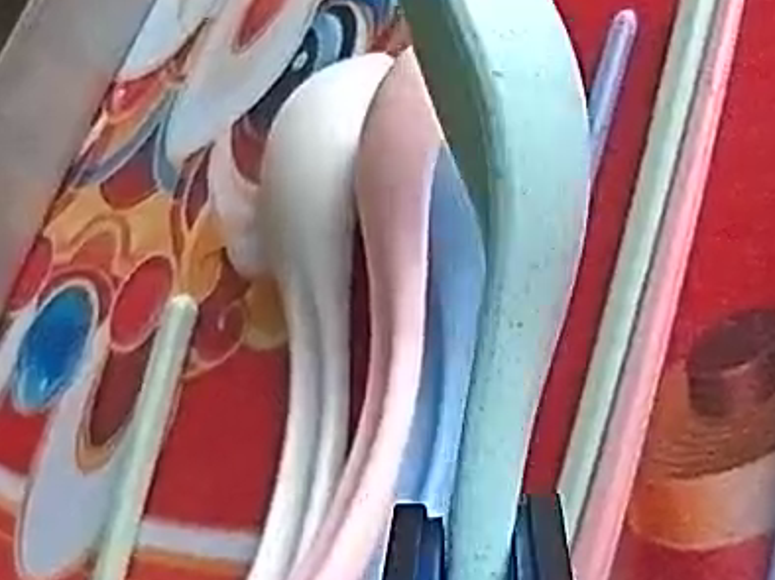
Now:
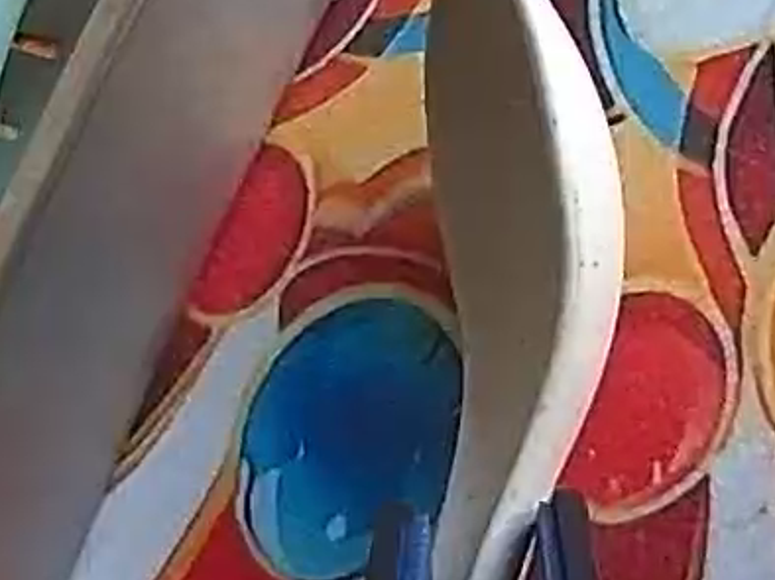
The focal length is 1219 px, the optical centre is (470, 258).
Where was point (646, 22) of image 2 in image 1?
[172, 146]
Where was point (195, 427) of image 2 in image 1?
[2, 361]
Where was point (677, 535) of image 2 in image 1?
[147, 349]
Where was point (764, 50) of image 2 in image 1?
[208, 146]
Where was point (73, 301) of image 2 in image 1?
out of view
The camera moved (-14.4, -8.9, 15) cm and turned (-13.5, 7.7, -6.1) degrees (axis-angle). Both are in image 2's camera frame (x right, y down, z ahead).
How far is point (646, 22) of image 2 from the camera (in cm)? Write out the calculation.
Same point in image 1: (172, 146)
Lens distortion: small
Without the rotation = (172, 146) rotated by (13.5, -7.7, 6.1) degrees = (0, -212)
Parallax in x = 0 − 646 = -646 px
Pixels from centre = 0 − 470 = -470 px
Depth = (focal length × move right − pixels from centre × move ahead) / parallax = (1219 × (-14.4) − (-470) × 15) / (-646) = (-17553.6 − (-7050)) / (-646) = -10503.6 / (-646) = 16.3 cm
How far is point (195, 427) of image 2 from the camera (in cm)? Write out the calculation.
Same point in image 1: (2, 361)
Lens distortion: too large to triangulate
Depth by eye ≈ 16.6 cm
